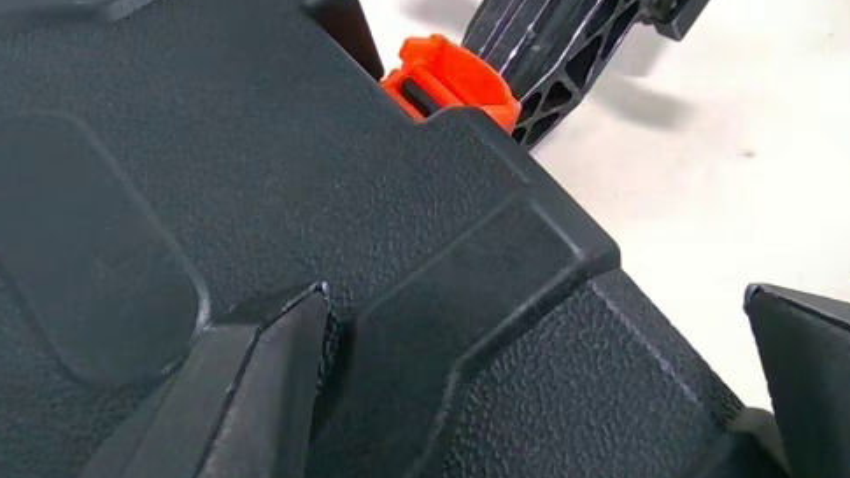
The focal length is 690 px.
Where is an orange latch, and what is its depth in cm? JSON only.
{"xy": [439, 77], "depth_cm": 13.7}
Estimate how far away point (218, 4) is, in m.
0.127
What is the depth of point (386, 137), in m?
0.115
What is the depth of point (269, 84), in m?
0.120
